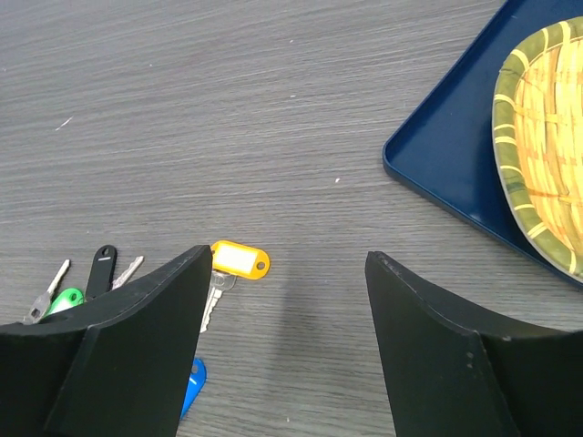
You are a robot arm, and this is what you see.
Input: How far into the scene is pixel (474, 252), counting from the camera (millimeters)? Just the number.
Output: 209
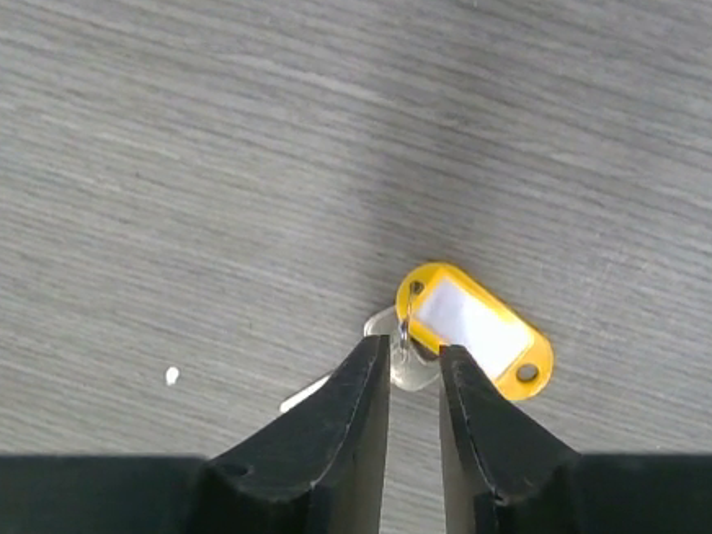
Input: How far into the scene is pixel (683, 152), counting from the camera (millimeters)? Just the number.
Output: 153
